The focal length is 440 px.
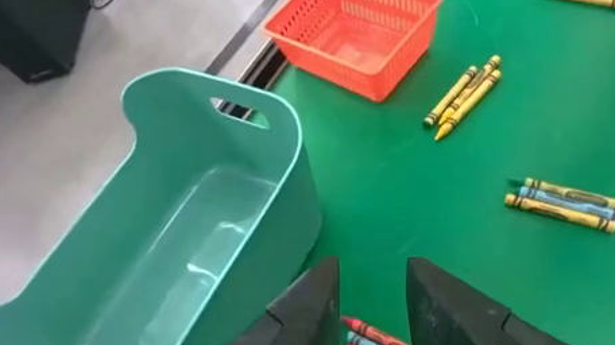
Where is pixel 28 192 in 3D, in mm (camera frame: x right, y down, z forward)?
(-1166, 84, 1893)

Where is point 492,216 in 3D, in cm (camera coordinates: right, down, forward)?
(14.8, 3.5, 33.8)

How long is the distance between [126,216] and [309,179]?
18.7cm

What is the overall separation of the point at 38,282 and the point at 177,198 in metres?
0.133

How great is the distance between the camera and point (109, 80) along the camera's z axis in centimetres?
214.9

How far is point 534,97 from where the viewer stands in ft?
1.260

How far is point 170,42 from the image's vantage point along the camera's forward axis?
2.164 m

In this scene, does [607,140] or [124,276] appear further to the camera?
[124,276]

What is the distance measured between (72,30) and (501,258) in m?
2.585

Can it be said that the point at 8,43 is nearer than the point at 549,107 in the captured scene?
No

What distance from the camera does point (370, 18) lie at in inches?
19.31

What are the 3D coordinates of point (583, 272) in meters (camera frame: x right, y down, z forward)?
(0.197, 0.071, 0.295)

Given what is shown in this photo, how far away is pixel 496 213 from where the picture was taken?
1.109ft

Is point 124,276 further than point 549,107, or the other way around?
point 124,276

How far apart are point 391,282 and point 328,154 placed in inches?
5.59

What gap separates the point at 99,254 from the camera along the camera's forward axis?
38.7 centimetres

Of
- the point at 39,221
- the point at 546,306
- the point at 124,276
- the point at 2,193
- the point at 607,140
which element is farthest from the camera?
the point at 2,193

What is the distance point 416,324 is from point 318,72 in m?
0.390

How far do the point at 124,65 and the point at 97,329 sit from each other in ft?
6.653

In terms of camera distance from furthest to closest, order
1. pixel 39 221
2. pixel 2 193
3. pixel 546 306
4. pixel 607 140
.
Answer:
pixel 2 193 > pixel 39 221 > pixel 607 140 > pixel 546 306

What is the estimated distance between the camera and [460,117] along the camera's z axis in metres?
0.391

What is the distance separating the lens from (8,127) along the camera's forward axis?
219.3 cm

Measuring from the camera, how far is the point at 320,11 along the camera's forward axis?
1.661 ft
